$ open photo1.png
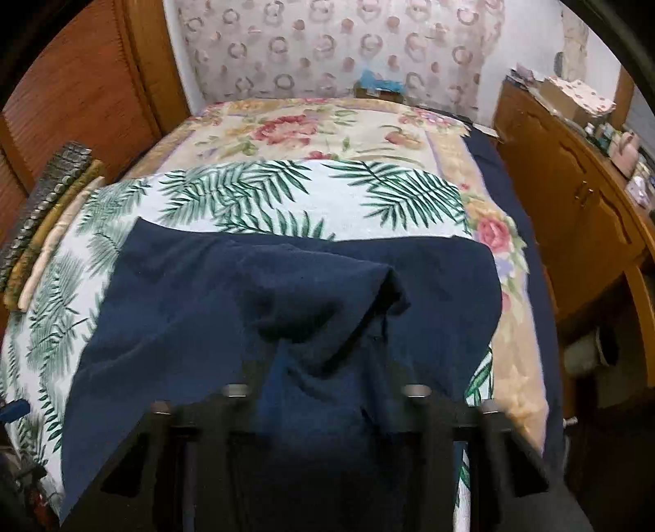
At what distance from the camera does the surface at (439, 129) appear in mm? Approx. 817 mm.
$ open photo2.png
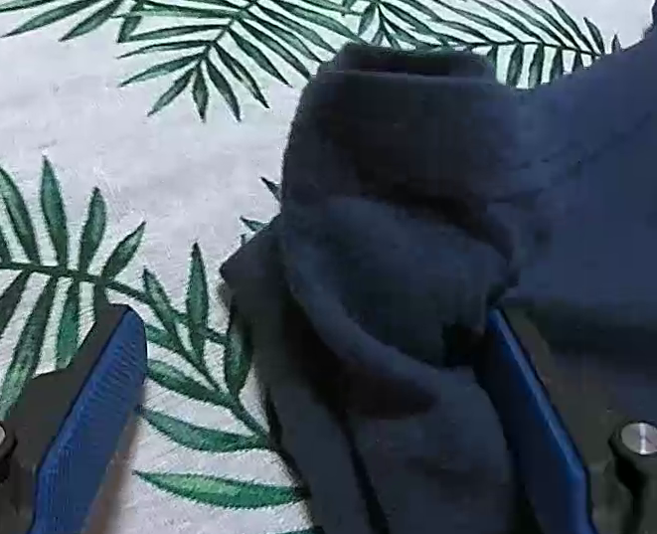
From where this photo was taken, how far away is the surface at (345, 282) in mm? Approx. 119 mm.
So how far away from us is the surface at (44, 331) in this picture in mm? Approx. 131 mm.
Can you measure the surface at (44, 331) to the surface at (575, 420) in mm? Approx. 112 mm.
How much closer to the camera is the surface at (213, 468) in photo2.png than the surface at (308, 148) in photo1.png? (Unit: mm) 593 mm.
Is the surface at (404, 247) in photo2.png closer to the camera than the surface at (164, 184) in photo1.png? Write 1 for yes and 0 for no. 1
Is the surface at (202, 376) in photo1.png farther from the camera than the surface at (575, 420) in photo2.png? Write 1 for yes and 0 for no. 1
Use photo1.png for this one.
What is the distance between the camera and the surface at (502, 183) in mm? Approx. 631 mm.
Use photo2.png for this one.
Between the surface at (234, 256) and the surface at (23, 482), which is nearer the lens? The surface at (23, 482).
